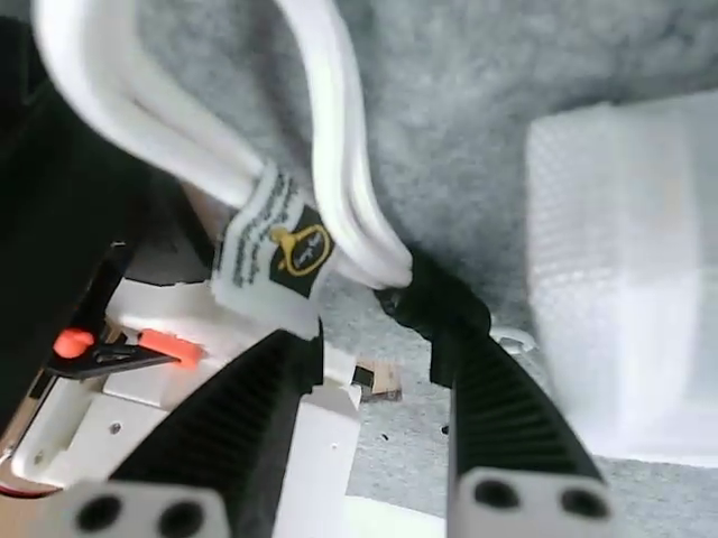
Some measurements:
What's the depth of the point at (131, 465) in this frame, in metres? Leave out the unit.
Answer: 0.08
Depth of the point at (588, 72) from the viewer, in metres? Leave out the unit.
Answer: 0.07
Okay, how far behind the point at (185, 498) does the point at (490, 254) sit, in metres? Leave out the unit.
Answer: 0.03
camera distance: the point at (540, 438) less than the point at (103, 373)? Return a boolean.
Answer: true
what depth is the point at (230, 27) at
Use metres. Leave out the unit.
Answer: 0.08
